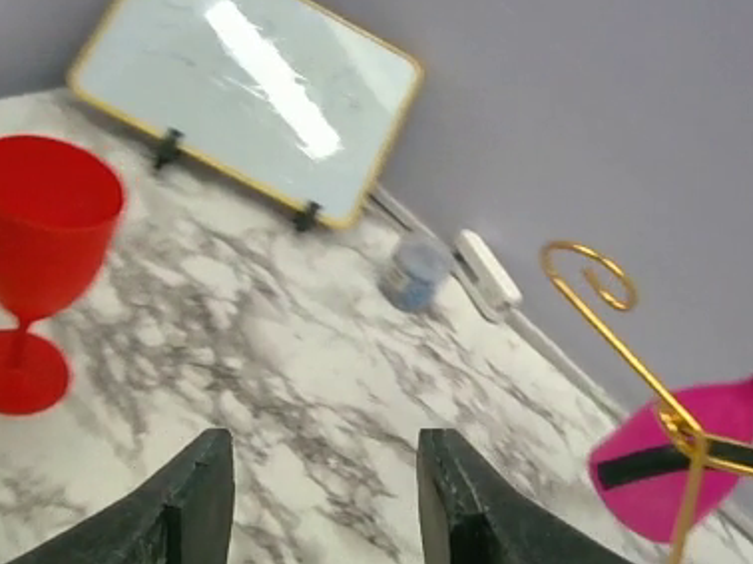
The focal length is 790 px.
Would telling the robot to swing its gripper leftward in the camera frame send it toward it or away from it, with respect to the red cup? Toward it.
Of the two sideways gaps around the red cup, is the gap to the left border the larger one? No.
